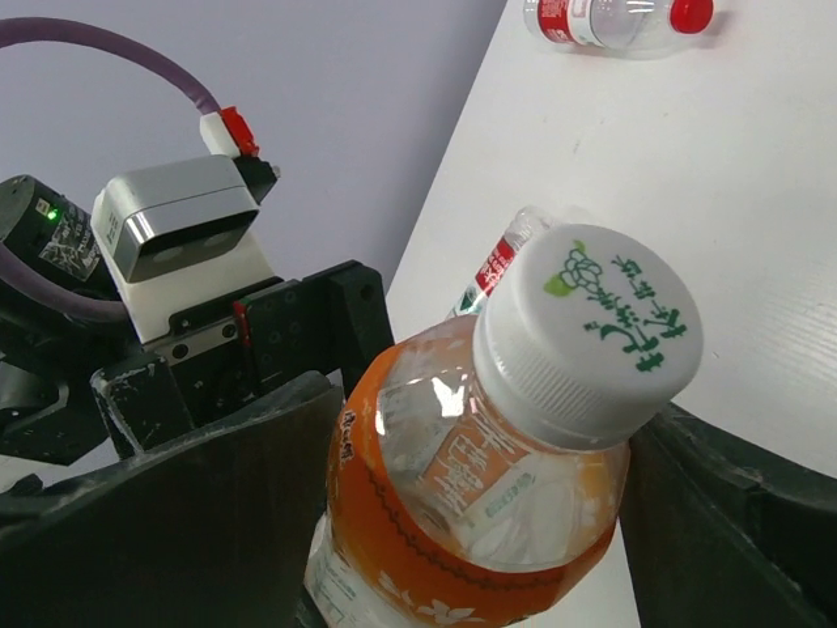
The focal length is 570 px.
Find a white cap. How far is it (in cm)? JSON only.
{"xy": [586, 334], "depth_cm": 8.0}
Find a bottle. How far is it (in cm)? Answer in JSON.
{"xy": [495, 411], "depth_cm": 9.2}
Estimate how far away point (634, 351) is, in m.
0.081
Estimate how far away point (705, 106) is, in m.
0.455
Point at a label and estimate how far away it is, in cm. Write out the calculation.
Position in the image: (71, 251)
Endpoints: (66, 202), (72, 276)
Span in pixels = sqrt((72 - 66)^2 + (276 - 202)^2) = 74 px
Real span ≈ 3.2 cm
Depth = focal length * real span / span in pixels = 570 * 3.2 / 74 = 24.6 cm
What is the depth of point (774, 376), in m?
0.360
